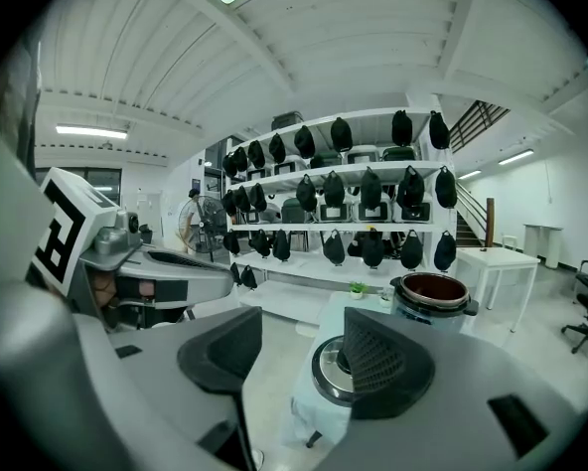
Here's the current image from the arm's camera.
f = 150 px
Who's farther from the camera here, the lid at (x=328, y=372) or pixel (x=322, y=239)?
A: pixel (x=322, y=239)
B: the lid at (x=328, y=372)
A
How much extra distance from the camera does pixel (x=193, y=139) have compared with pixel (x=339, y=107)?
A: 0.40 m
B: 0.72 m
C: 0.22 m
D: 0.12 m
B
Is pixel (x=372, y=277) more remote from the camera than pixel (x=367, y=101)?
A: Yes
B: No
B
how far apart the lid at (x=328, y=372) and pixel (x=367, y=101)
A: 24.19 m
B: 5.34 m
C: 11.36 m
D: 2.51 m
D
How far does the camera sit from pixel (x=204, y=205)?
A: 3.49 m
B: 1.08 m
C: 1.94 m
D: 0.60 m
C
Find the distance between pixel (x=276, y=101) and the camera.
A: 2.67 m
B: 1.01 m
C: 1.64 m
C
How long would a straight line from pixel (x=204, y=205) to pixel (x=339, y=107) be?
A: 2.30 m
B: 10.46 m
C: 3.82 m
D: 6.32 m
A
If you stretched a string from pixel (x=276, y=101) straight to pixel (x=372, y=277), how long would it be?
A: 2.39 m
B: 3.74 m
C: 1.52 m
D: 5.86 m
A
